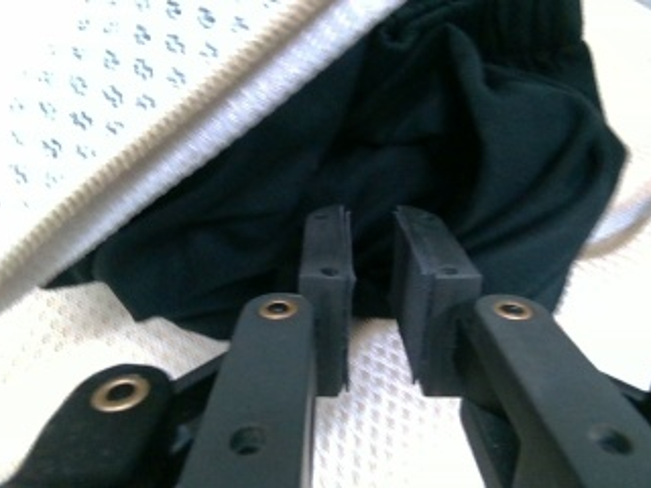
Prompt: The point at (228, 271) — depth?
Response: 9.8 centimeters.

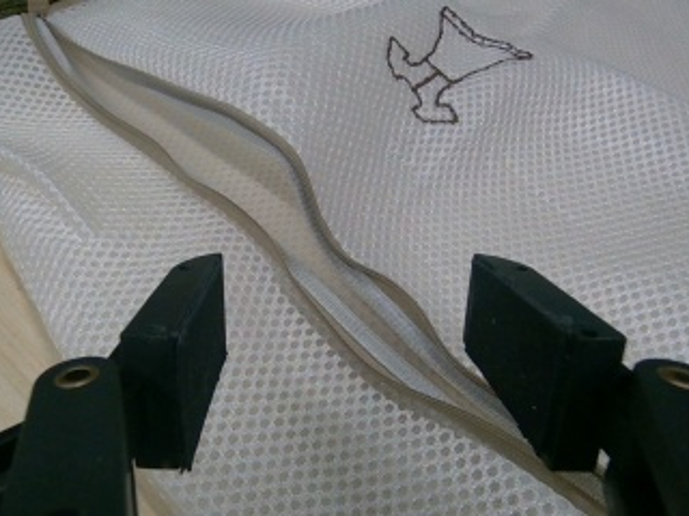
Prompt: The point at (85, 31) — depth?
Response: 21.7 centimeters.

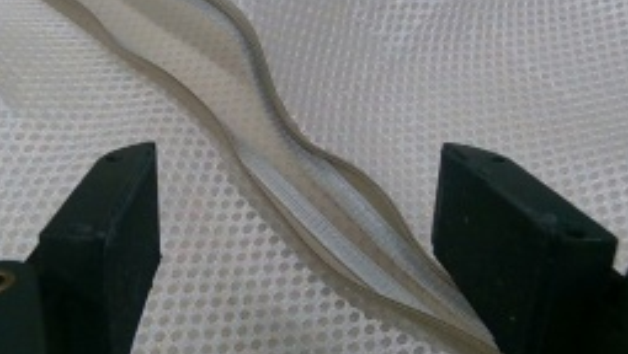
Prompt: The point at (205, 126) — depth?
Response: 16.4 centimeters.

